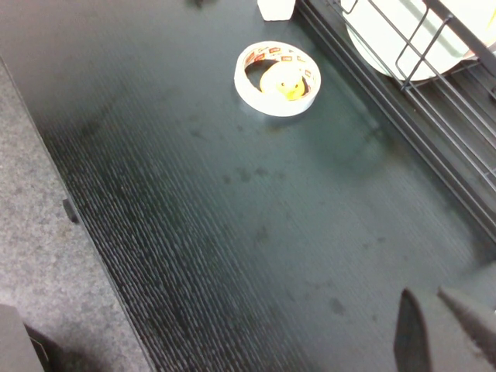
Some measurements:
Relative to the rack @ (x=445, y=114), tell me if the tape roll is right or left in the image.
left
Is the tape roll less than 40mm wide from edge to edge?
no
